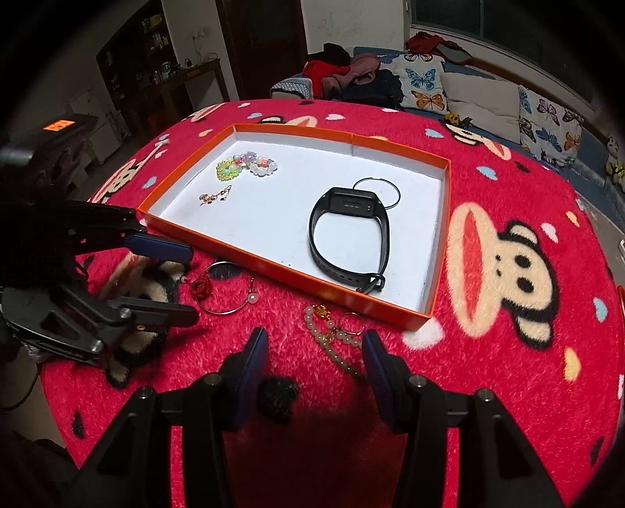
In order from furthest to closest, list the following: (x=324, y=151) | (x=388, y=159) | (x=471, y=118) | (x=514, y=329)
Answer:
(x=471, y=118)
(x=324, y=151)
(x=388, y=159)
(x=514, y=329)

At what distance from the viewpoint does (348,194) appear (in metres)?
0.195

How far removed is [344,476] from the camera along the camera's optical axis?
0.339 feet

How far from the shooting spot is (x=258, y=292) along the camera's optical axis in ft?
0.601

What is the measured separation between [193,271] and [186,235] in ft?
0.110

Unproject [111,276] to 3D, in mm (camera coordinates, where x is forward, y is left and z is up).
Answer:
(205, 234, -7)

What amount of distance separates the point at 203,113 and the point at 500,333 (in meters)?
0.716

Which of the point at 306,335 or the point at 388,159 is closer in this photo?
the point at 306,335

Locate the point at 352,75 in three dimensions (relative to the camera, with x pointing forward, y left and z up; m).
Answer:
(1.075, -0.231, 1.163)

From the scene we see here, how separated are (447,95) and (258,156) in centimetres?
158.6

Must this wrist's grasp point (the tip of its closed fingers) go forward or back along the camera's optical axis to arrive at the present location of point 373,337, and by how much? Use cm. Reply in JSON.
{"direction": "back", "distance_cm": 2.0}

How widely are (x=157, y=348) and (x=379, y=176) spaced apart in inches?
10.67

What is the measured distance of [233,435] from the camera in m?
0.121

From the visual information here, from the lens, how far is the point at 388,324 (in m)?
0.158

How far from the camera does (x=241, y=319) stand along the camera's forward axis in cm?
17.1

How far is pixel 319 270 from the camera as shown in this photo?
18.4 centimetres

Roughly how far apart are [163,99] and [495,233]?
94.41 inches

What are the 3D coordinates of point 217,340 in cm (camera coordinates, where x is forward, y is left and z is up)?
(16.0, 7.0, -5.2)

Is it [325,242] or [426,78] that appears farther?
[426,78]

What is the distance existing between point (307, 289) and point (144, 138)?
2.849 meters

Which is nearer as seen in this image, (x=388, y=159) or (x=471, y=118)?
(x=388, y=159)

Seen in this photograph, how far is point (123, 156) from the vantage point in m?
2.426

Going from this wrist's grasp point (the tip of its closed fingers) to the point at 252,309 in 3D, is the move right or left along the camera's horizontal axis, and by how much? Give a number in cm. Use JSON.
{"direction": "left", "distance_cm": 4.7}

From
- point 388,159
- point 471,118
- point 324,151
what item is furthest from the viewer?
point 471,118

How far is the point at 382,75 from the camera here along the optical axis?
1.057 m

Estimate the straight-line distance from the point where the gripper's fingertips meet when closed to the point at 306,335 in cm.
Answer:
3.3

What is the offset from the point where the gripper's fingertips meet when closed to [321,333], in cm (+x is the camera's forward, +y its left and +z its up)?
(3.1, -0.4, -0.7)
